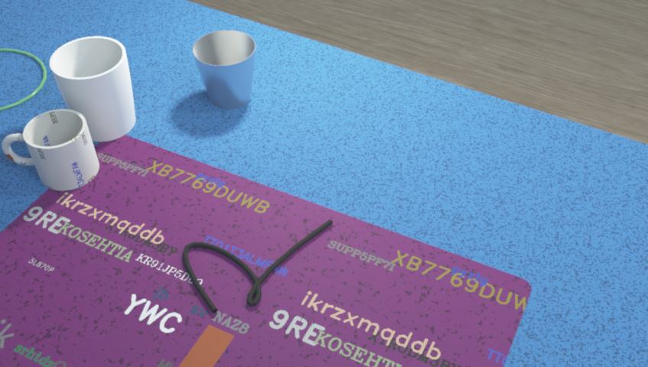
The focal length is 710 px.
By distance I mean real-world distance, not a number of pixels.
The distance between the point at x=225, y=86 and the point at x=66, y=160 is 23.9 cm.
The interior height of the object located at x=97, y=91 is 10.6 cm.
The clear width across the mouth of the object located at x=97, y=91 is 9.1 cm.
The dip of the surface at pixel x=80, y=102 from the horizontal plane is 86 deg.
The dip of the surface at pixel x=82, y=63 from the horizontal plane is 86 deg.
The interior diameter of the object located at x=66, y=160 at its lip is 6.9 cm.
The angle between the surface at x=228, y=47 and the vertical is 9 deg.
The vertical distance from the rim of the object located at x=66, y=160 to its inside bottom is 6.8 cm.
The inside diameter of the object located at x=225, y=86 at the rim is 8.6 cm.
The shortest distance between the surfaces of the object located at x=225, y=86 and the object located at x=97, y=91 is 8.9 cm.
